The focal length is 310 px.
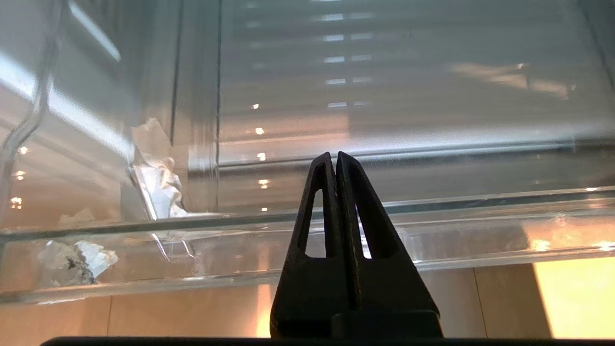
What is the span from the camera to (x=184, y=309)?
1.008 metres

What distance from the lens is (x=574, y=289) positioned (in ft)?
3.262

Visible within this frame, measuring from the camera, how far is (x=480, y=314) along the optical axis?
984 mm

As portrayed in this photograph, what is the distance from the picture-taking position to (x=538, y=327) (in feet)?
3.176

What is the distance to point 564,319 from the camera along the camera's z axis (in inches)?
38.40

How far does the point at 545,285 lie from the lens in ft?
3.300

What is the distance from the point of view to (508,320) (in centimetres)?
97.7

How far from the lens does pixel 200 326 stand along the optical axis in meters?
0.986

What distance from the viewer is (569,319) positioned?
3.197 feet
